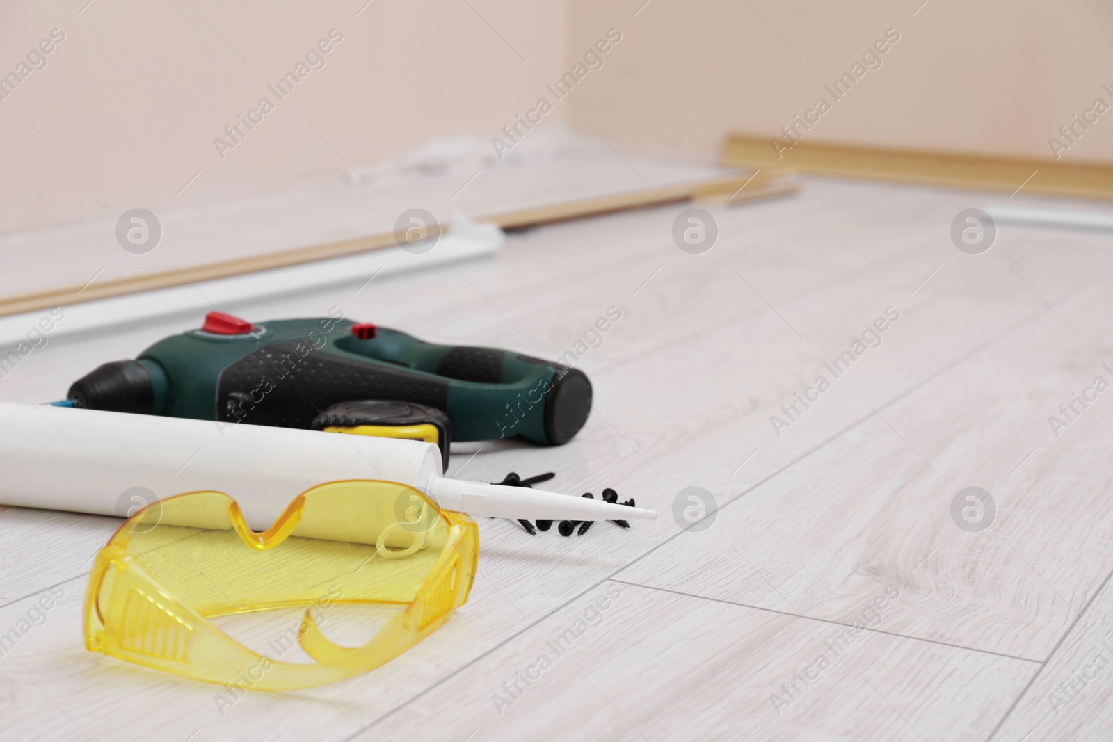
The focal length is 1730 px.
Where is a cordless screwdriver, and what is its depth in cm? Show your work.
Pixel: (344, 383)
Endpoints: (81, 378), (589, 396)
Size in pixels = √((589 − 81)² + (396 − 378)²) = 508 px
Actual size ≈ 24.0 cm
Distance from the camera = focal length × actual size ÷ size in pixels = 1730 × 24.0 ÷ 508 = 81.7 cm
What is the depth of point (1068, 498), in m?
0.800
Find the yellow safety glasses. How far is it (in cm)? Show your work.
Pixel: (278, 573)
Endpoints: (85, 606), (476, 556)
Size in pixels = √((476 − 85)² + (606 − 556)²) = 394 px
Actual size ≈ 15.2 cm
Distance from the camera = focal length × actual size ÷ size in pixels = 1730 × 15.2 ÷ 394 = 66.7 cm
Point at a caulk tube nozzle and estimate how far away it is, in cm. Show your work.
Pixel: (523, 502)
Endpoints: (426, 491), (654, 517)
Size in pixels = √((654 − 426)² + (517 − 491)²) = 229 px
Actual size ≈ 9.6 cm
Distance from the camera = focal length × actual size ÷ size in pixels = 1730 × 9.6 ÷ 229 = 72.5 cm
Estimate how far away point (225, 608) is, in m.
0.662
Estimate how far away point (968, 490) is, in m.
0.806
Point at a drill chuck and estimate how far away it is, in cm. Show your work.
Pixel: (116, 389)
Endpoints: (69, 389), (154, 389)
Size in pixels = 154 − 69 = 85 px
Actual size ≈ 3.9 cm
Distance from the camera = focal length × actual size ÷ size in pixels = 1730 × 3.9 ÷ 85 = 79.4 cm
